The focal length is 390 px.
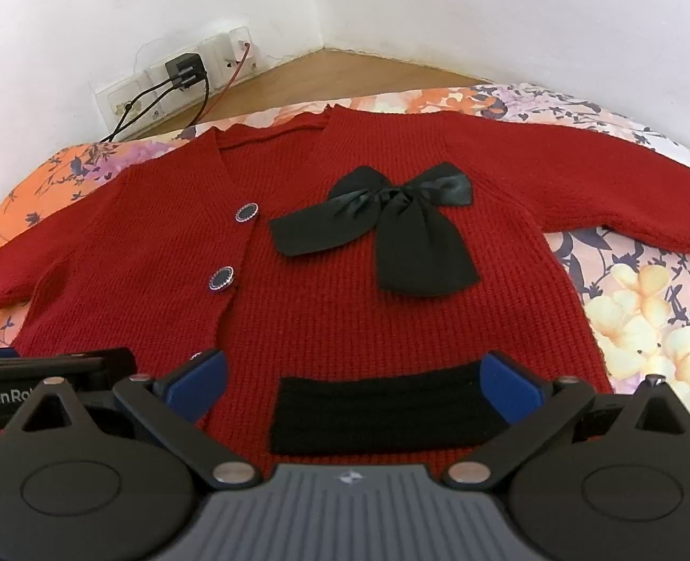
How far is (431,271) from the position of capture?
0.231 m

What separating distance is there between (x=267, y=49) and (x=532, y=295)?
615mm

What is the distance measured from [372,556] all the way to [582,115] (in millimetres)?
429

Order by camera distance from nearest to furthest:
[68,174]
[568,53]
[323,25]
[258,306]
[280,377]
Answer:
[280,377]
[258,306]
[568,53]
[68,174]
[323,25]

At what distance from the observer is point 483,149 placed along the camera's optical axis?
309 mm

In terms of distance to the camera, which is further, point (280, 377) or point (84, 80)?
point (84, 80)

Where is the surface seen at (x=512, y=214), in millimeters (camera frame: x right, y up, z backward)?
(114, 44, -248)

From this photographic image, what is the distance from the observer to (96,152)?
41.7 cm

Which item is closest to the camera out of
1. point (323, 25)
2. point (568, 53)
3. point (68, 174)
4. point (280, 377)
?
point (280, 377)

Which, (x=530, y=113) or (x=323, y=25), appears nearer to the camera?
(x=530, y=113)

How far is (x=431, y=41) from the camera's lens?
483 mm

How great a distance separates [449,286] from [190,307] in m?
0.166

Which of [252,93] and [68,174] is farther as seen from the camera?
[252,93]

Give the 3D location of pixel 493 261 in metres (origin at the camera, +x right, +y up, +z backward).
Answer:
(0.090, 0.011, -0.226)

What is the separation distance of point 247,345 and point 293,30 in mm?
614

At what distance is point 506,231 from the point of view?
0.244m

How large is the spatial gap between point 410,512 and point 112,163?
50.7cm

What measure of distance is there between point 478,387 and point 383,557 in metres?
0.151

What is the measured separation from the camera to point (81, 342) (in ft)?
0.793

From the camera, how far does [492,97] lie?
0.392m

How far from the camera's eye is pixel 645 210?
230 millimetres

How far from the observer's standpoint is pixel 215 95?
0.575 metres

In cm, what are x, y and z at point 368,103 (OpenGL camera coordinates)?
(2.7, 20.3, -41.9)
